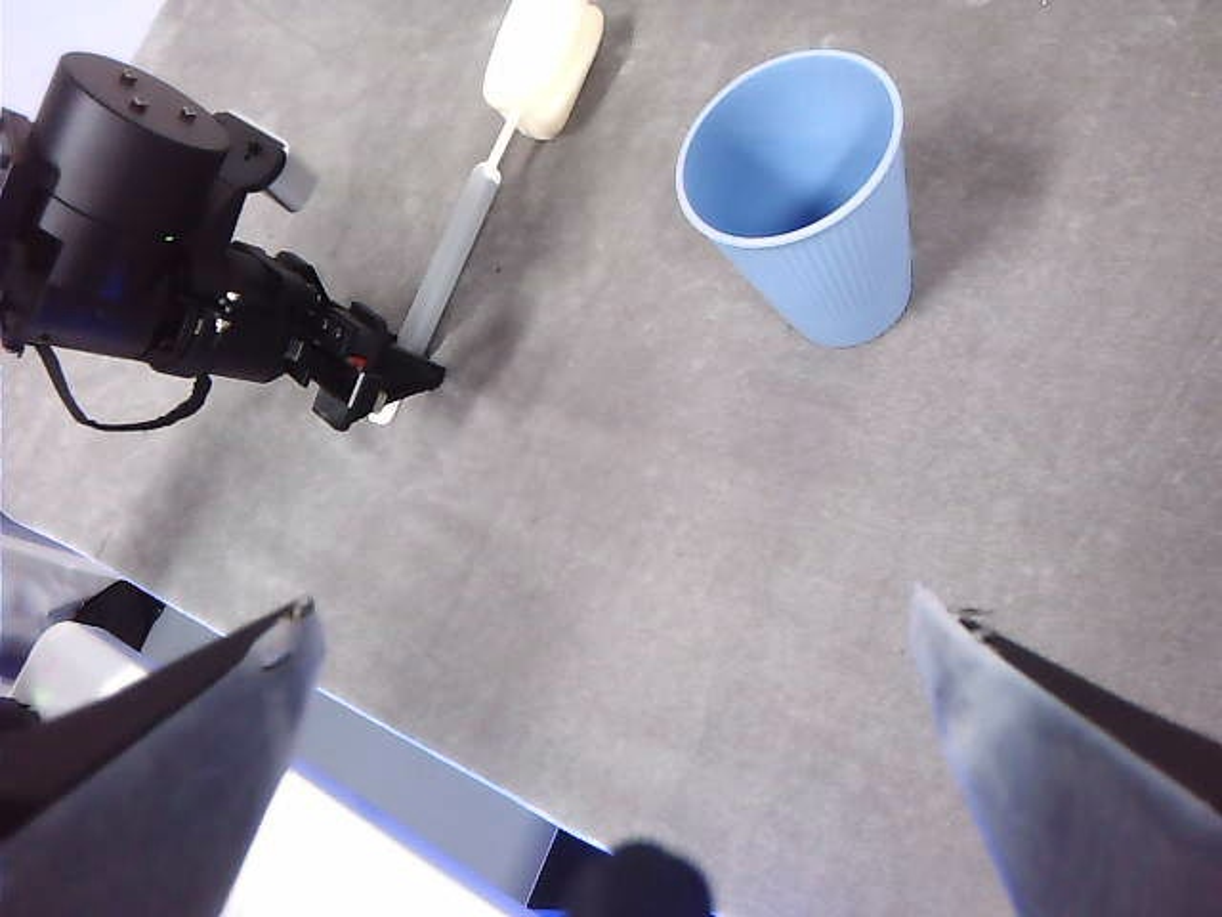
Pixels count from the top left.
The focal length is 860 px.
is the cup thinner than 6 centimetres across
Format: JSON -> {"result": false}
